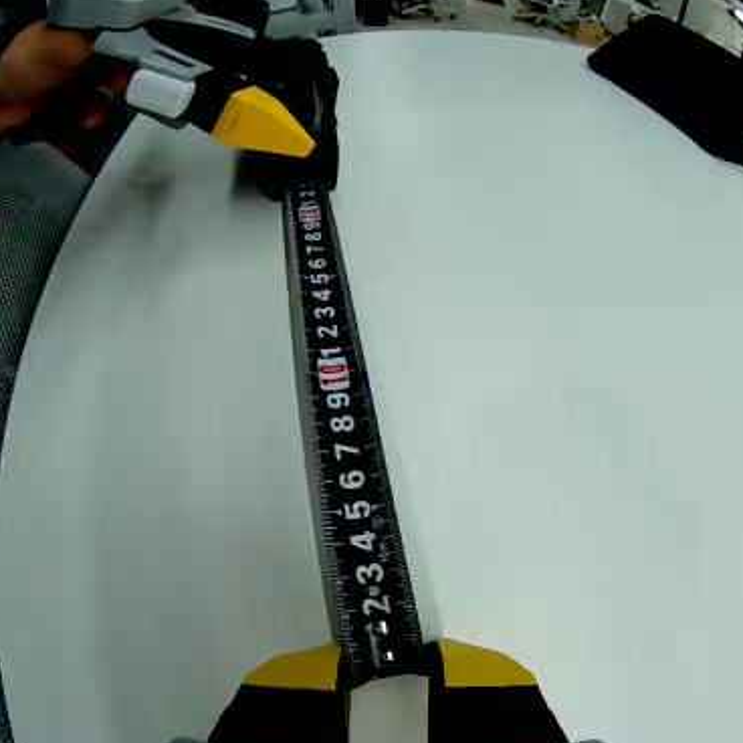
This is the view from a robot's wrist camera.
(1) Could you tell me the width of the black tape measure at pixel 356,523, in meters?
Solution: 0.023 m or so.
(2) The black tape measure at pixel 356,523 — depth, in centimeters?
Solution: Around 11.9 cm.
